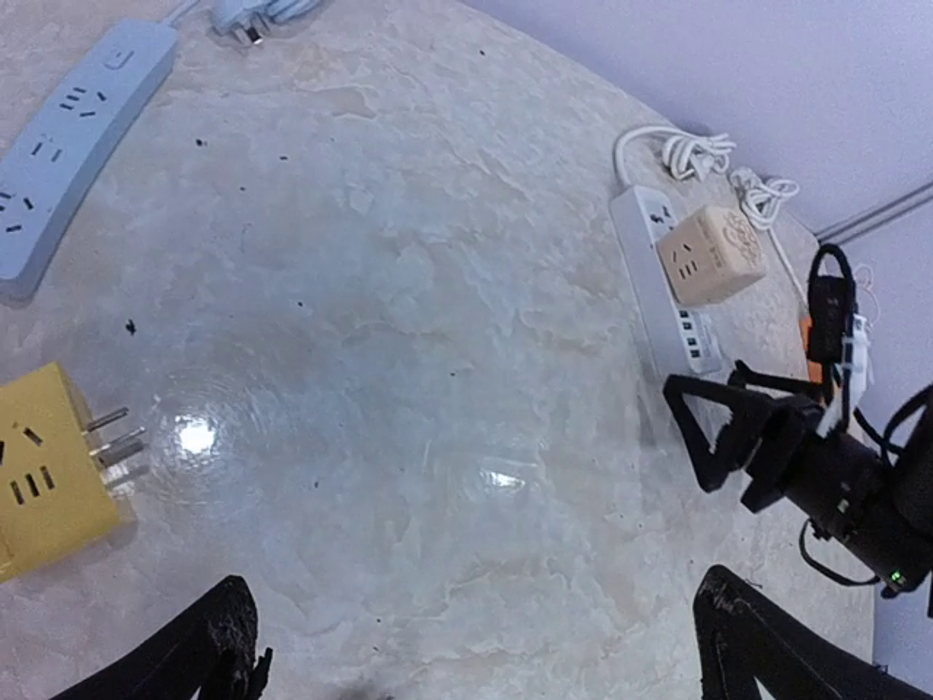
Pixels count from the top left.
1. How far does the hand need to go straight ahead to be even with the power strip at [53, 161]? Give it in inches. A rough figure will do.
5 inches.
2. How far must the end effector move forward until its tips are level with the yellow plug at [56, 503]? Give it in inches. A rough figure will do.
1 inch.
3. sideways offset the power strip at [53, 161] vs gripper
Give it in inches. A rough figure will do.
Left: 8 inches.
